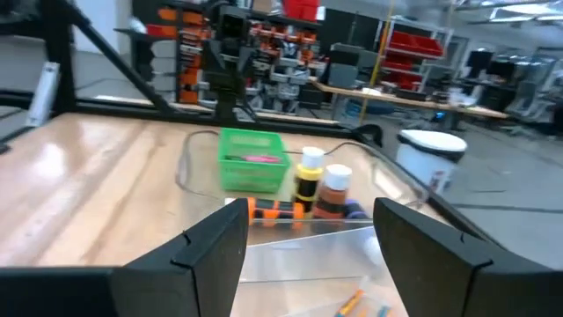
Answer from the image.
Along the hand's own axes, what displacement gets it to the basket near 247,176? 65 millimetres to the left, then 122 millimetres down, then 303 millimetres forward.
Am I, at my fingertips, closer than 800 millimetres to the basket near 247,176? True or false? True.
